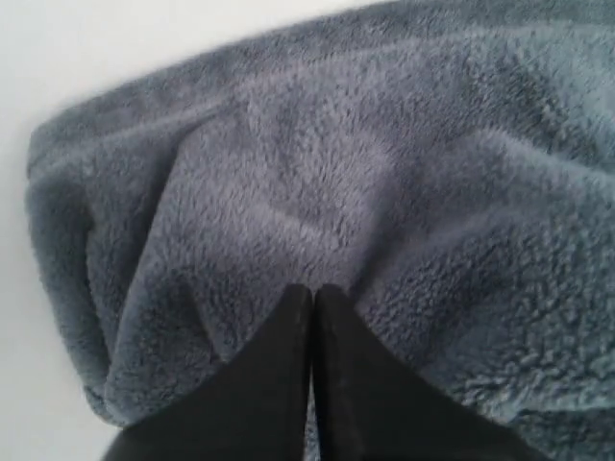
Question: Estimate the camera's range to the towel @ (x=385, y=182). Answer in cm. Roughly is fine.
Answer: Depth: 18 centimetres.

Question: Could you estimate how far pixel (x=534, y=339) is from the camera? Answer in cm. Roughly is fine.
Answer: It's about 13 centimetres away.

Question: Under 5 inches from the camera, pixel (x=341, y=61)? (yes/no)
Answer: no

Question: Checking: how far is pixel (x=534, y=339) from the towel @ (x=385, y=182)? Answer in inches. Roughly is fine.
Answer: My estimate is 3 inches.

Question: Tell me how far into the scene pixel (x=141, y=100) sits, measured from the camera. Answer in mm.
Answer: It's 207 millimetres away.

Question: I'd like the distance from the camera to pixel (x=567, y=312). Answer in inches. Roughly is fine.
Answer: About 5 inches.

